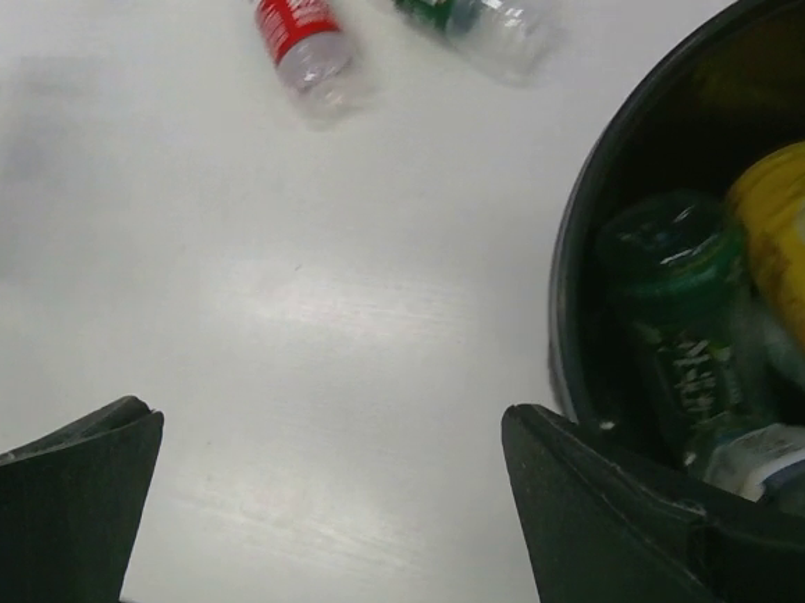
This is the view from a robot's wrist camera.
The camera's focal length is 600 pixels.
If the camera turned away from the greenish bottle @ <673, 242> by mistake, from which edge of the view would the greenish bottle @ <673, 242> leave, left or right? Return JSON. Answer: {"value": "right"}
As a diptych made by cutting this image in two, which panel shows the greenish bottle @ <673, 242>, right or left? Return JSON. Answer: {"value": "right"}
